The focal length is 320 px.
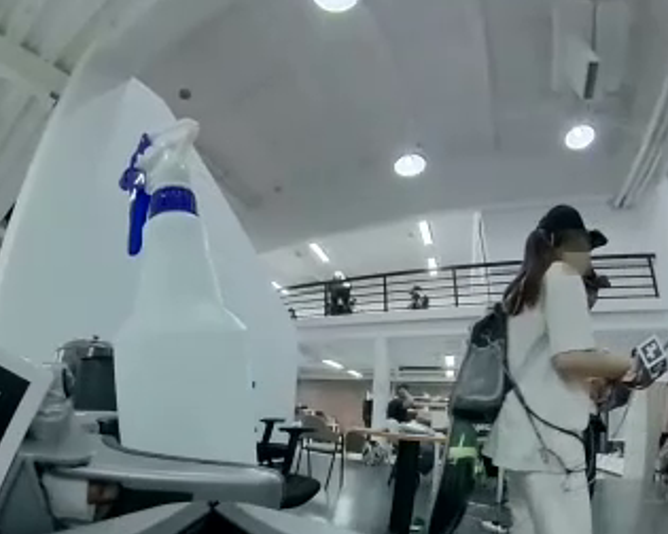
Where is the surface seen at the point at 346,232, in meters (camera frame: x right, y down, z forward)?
(0.304, -0.820, 7.968)

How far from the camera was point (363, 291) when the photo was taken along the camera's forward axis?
700.9cm

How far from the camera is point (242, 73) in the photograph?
4.767 meters

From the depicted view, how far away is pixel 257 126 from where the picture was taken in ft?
18.737

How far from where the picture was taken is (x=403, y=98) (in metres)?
5.357

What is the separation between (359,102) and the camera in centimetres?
542.9

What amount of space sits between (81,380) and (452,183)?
7.013 meters

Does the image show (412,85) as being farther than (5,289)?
Yes

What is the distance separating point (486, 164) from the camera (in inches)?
250.86

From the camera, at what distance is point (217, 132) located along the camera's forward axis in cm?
571.2

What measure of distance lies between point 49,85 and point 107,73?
0.476 metres

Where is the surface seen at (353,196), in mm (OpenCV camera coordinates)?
(429, -1518, 7305)

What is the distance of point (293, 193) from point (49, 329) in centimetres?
683.6

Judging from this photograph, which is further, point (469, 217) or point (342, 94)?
point (469, 217)

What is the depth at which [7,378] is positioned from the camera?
6.4 cm

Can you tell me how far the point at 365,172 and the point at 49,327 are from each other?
6657 mm

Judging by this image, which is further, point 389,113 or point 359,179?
point 359,179
